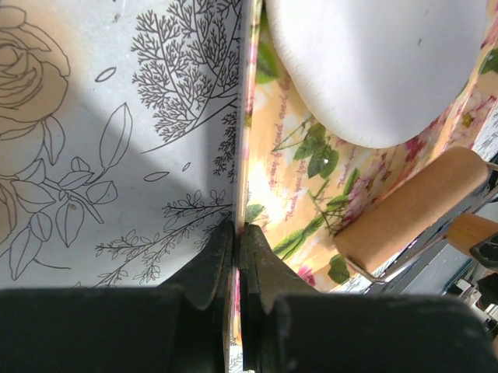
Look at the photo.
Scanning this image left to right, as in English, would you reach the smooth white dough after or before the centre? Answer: after
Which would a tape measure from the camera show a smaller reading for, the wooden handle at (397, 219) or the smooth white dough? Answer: the smooth white dough
